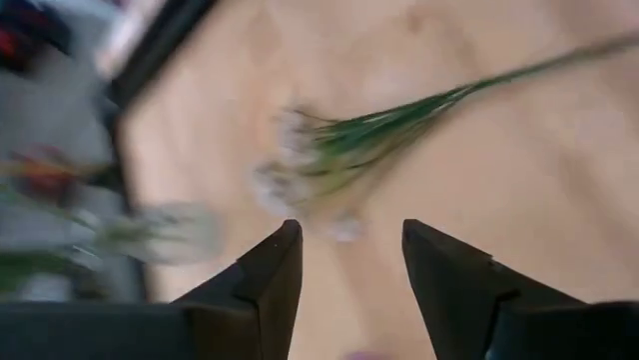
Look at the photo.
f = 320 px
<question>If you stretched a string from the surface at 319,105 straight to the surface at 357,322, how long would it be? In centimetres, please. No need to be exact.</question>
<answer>19 cm</answer>
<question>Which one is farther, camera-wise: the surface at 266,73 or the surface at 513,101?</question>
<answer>The surface at 266,73</answer>
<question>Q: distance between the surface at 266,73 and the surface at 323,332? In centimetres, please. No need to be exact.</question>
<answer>26 cm</answer>
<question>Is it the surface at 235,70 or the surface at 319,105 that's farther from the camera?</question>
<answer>The surface at 235,70</answer>
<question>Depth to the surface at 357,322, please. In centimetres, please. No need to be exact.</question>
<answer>27 cm</answer>
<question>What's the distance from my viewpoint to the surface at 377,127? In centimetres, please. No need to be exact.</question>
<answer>26 cm</answer>
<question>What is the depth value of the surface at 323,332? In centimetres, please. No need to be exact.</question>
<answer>29 cm</answer>
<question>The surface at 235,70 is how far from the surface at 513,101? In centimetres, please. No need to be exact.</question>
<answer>28 cm</answer>
